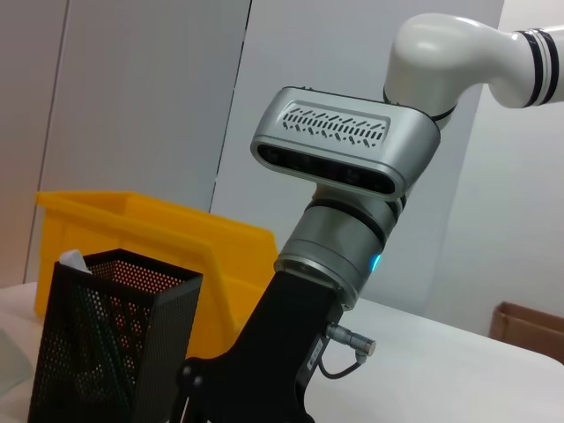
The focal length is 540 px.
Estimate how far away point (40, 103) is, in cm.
56.2
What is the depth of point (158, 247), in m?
0.453
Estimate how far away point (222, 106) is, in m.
0.915
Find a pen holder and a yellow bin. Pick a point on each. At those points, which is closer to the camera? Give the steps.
Pen holder: at (118, 326), depth ≈ 32.6 cm
Yellow bin: at (233, 253), depth ≈ 56.7 cm
Comparison: 32.6 < 56.7
Answer: pen holder
